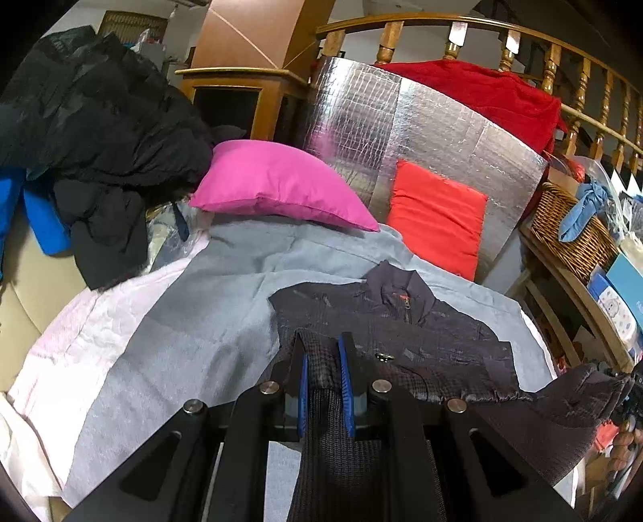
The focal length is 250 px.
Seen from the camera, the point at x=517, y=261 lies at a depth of 88.5 centimetres.
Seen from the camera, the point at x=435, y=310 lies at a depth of 45.6 centimetres.
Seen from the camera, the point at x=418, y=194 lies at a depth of 75.8 centimetres.
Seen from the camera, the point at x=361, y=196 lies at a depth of 91.0 centimetres.
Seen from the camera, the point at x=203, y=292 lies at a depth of 38.9 centimetres.
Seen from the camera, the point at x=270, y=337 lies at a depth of 34.3 centimetres.
